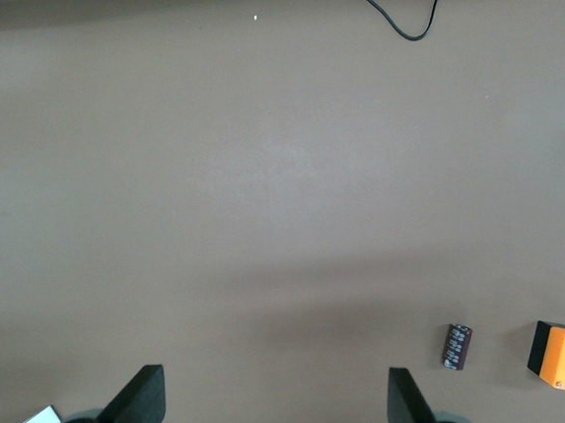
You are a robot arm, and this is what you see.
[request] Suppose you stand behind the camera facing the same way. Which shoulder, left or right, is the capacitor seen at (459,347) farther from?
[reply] Left
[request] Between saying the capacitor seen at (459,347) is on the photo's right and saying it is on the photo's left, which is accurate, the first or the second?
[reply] The first
